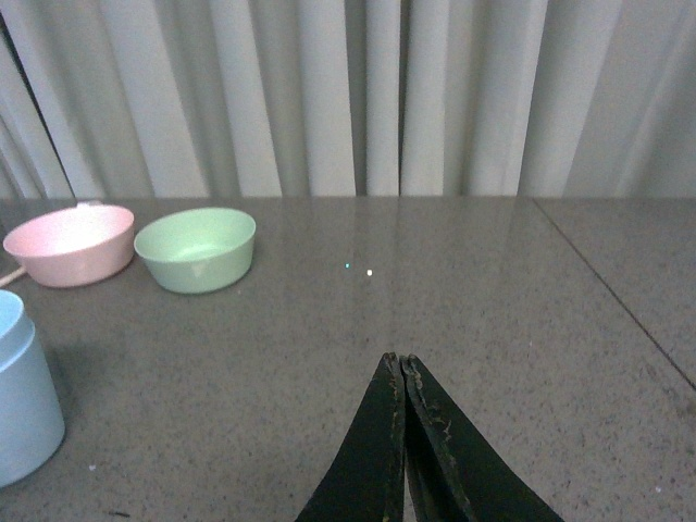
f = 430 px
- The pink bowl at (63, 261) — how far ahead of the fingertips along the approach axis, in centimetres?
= 28.0
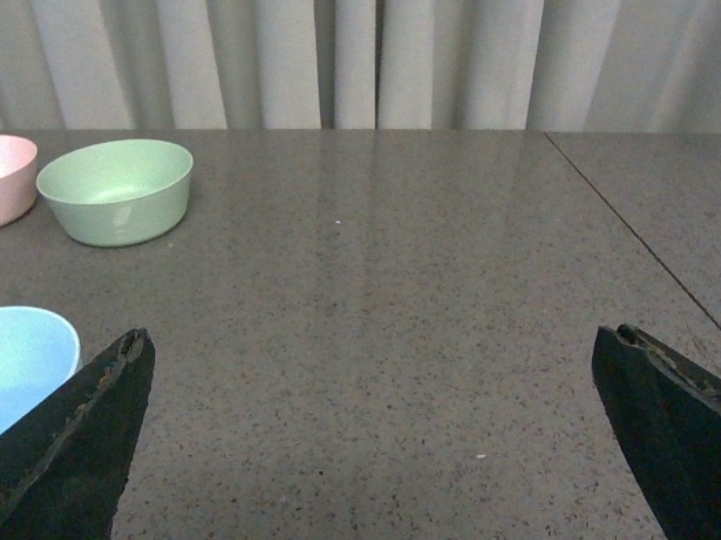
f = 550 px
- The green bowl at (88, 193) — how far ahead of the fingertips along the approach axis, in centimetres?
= 34.1
